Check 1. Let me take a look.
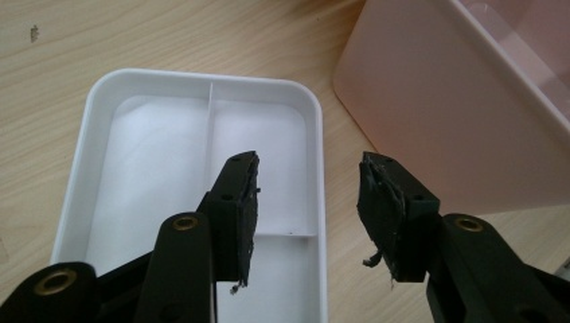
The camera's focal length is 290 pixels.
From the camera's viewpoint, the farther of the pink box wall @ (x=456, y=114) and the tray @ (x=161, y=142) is the tray.
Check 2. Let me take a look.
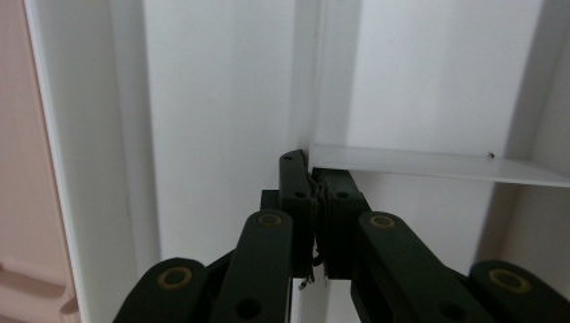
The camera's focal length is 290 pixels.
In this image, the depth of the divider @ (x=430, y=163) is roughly 5 inches.
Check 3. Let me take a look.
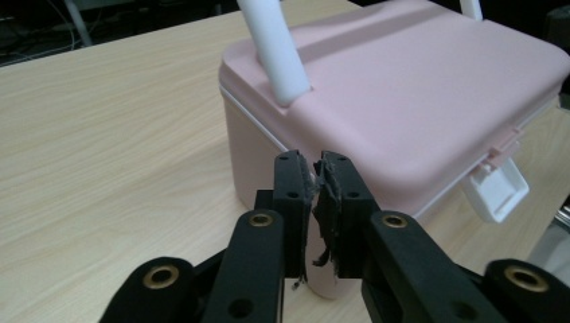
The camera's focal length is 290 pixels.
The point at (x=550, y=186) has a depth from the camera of 13 inches.
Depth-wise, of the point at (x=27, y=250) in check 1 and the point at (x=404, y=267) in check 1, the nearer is the point at (x=404, y=267) in check 1.
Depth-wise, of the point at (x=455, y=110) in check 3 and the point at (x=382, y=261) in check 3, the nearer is the point at (x=382, y=261) in check 3.
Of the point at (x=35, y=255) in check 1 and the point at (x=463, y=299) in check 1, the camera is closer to the point at (x=463, y=299) in check 1.
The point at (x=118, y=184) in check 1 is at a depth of 8 inches.
